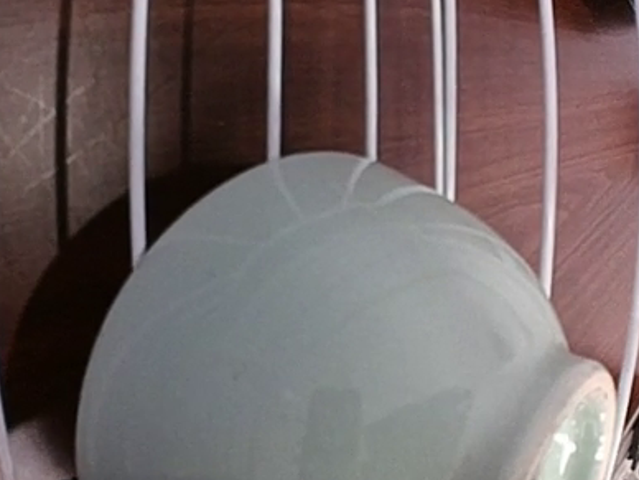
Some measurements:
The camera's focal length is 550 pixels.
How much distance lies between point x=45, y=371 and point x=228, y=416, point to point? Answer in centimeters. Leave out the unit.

5.8

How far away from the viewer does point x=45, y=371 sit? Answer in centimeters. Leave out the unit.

11.0

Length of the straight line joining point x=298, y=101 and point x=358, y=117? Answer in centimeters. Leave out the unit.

2.4

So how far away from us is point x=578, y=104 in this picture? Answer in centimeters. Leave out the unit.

28.8

